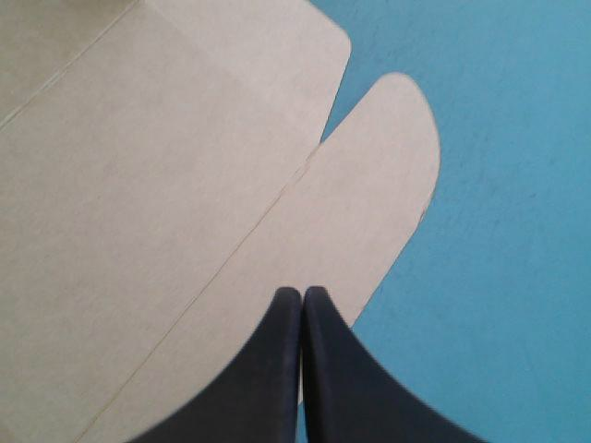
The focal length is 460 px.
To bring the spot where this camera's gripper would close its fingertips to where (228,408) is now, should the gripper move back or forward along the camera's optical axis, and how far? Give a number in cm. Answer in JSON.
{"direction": "back", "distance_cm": 5.5}

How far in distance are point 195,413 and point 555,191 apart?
0.40m

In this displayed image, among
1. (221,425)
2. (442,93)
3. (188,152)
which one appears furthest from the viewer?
(442,93)

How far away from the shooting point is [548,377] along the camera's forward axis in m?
0.34

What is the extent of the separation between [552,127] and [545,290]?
0.15 metres

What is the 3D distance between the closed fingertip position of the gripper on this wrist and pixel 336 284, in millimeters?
219

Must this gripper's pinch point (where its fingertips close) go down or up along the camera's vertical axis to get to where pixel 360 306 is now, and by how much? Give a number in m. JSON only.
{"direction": "down", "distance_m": 0.046}

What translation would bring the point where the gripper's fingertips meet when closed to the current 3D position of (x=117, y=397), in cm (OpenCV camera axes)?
(-11.3, 9.2, 16.7)

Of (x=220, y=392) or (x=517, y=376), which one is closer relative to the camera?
(x=220, y=392)

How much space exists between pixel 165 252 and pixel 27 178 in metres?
0.11

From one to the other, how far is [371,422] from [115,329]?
0.28 m

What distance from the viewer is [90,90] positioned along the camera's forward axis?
0.36 m

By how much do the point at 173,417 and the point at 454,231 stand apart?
0.33 metres

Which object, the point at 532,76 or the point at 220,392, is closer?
the point at 220,392

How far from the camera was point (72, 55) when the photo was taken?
0.36m

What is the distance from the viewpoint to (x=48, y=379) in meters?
0.29

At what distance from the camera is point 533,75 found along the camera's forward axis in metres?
0.43

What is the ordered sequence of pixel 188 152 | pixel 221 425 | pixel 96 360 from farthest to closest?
pixel 188 152 → pixel 96 360 → pixel 221 425

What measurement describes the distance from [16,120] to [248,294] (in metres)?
0.21

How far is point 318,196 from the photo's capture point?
358mm

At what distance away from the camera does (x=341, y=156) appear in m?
0.37

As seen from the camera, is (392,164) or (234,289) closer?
(234,289)

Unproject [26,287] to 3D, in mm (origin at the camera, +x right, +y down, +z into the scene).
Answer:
(-177, 58, 303)

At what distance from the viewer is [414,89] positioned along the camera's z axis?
40.4 centimetres

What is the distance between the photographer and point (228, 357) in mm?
308

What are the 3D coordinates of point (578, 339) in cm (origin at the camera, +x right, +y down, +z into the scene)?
(21.7, 10.7, 35.2)

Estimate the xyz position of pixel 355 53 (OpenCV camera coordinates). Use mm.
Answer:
(54, -130, 408)
